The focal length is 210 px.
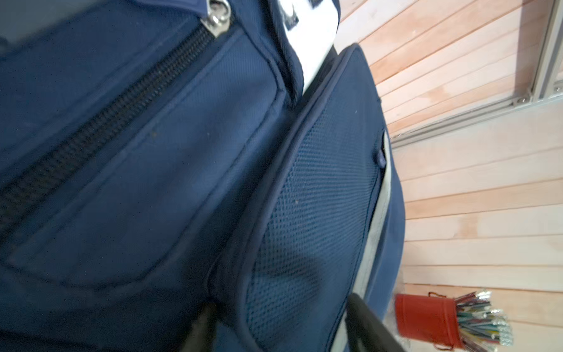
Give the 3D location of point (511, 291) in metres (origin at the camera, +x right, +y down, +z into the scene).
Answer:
(0.570, 0.267, 0.511)

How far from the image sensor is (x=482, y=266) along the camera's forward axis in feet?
1.820

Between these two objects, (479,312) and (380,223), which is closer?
(380,223)

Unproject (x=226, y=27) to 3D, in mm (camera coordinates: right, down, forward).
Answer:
(-24, -61, 95)

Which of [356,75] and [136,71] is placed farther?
[356,75]

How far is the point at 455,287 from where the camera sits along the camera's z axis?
0.576 meters

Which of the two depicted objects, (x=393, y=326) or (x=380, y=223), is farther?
(x=393, y=326)

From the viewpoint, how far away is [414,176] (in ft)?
2.380

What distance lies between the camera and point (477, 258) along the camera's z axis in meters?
0.566

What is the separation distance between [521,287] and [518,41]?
52.9cm

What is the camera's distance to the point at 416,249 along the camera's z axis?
2.168ft

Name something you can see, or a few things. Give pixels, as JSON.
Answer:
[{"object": "mesh pocket", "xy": [311, 220]}]

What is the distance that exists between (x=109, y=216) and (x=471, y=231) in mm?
803

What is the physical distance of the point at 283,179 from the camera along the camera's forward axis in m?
0.090

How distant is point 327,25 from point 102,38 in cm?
16.1

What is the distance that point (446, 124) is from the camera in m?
0.684

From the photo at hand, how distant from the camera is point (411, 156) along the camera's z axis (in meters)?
0.748

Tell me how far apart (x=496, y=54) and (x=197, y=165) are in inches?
28.31
